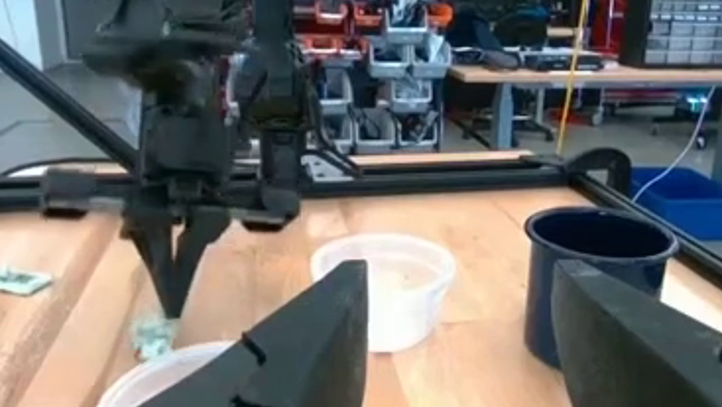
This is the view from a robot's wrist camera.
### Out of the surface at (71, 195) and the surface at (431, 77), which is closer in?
The surface at (71, 195).

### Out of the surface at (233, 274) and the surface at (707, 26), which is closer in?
The surface at (233, 274).

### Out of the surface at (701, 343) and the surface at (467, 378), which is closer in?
The surface at (701, 343).

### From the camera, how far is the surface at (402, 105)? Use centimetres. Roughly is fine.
238 cm.

